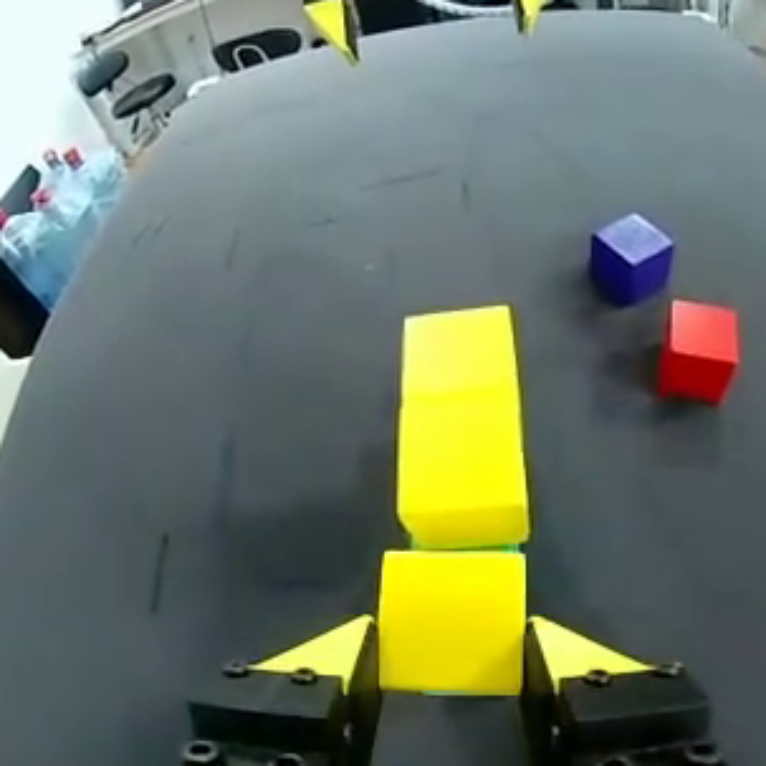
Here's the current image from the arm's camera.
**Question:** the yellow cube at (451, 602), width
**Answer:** Somewhere near 31 millimetres.

